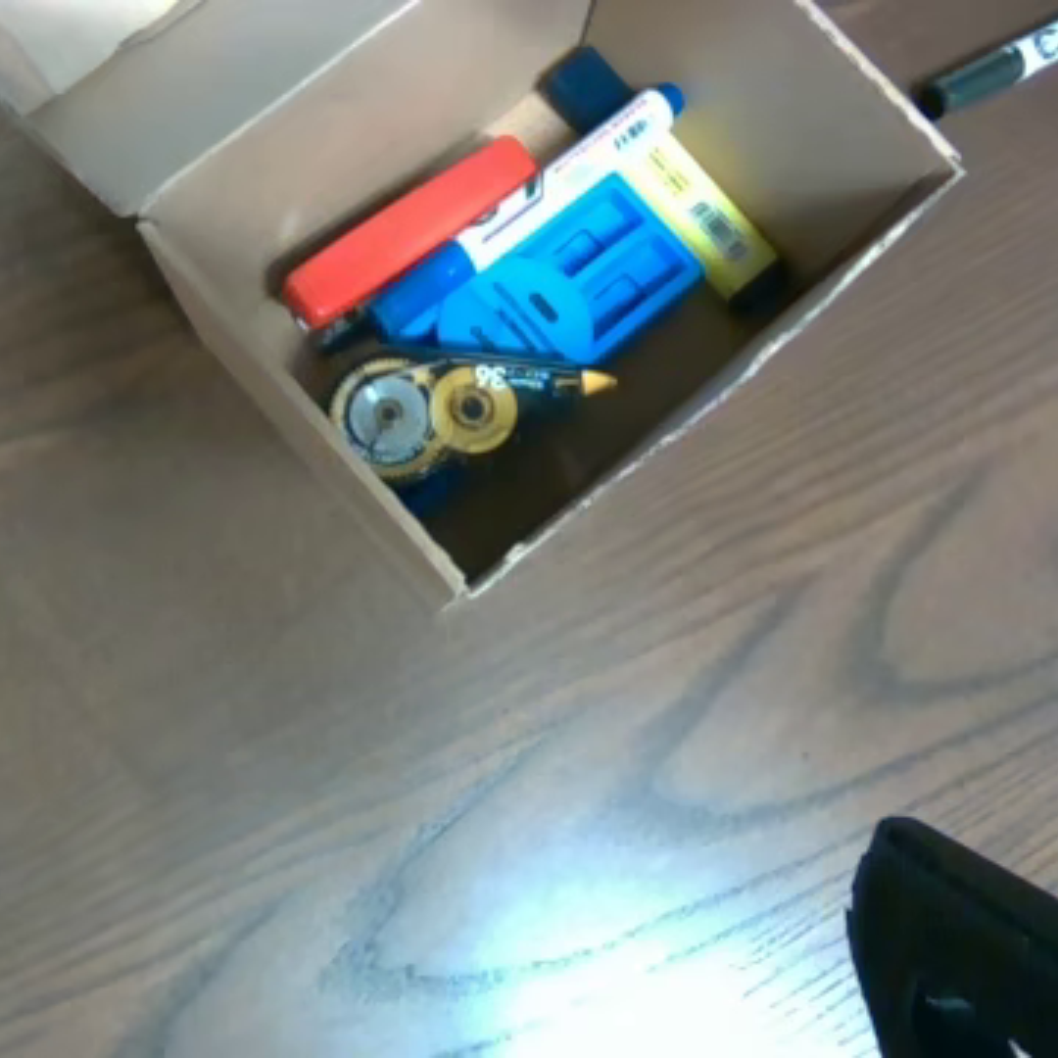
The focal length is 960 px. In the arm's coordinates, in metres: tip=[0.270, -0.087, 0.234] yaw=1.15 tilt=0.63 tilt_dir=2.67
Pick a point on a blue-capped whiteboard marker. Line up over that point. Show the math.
Blue-capped whiteboard marker: pixel (624, 136)
Going straight down, the gripper lands at: (373, 746)
Offset right in the picture ≈ 0.086 m
Offset up in the picture ≈ 0.217 m
Picture right, in the arm's axes = (cos(yaw), sin(yaw)) = (cos(1.15), sin(1.15)) = (0.408, 0.913)
Picture up, in the arm's axes = (-sin(yaw), cos(yaw)) = (-0.913, 0.408)
Move = offset right × picture right + offset up × picture up = 0.086 × (0.408, 0.913) + 0.217 × (-0.913, 0.408) = (-0.163, 0.167) m
Target = tip + move = (0.270, -0.087) + (-0.163, 0.167) = (0.107, 0.080) m
Distance to move = √((-0.163)² + 0.167²) = 0.233 m
Lined up before the move (within 0.02 m)? 0.233 ≥ 0.02, so no
